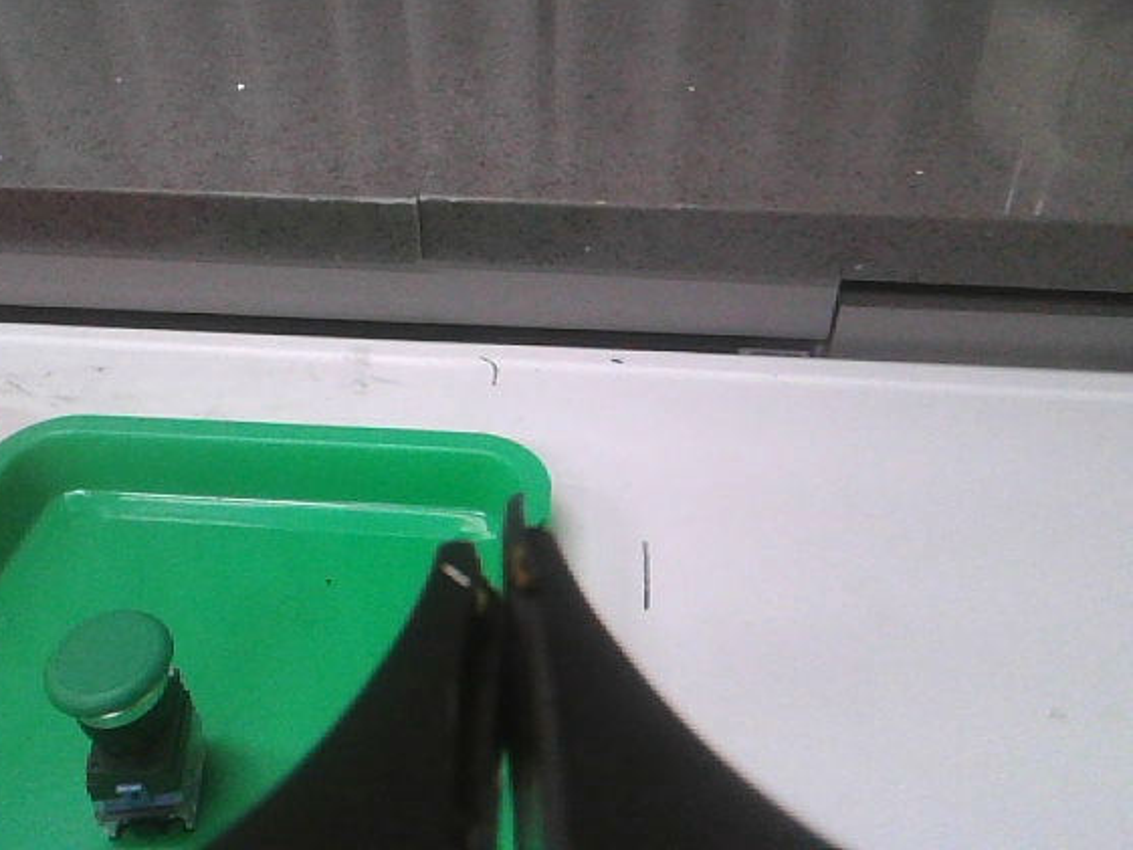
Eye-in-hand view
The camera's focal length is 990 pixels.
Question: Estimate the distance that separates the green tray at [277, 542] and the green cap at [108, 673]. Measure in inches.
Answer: 5.9 in

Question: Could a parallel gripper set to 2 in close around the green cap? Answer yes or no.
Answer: yes

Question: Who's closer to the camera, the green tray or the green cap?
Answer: the green cap

